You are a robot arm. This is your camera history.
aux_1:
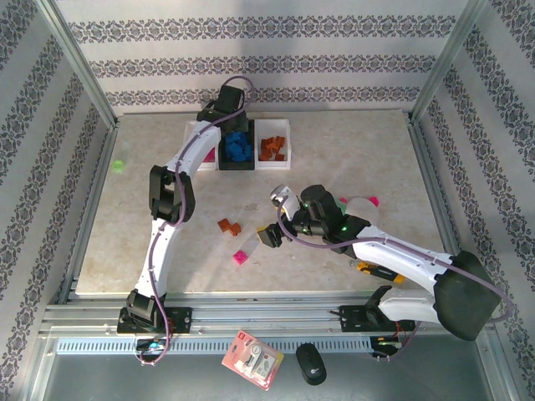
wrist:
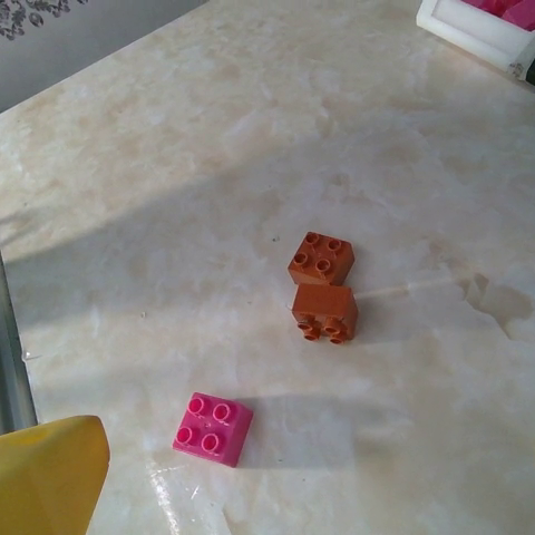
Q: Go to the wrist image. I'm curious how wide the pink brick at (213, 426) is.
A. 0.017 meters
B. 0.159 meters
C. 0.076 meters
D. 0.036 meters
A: D
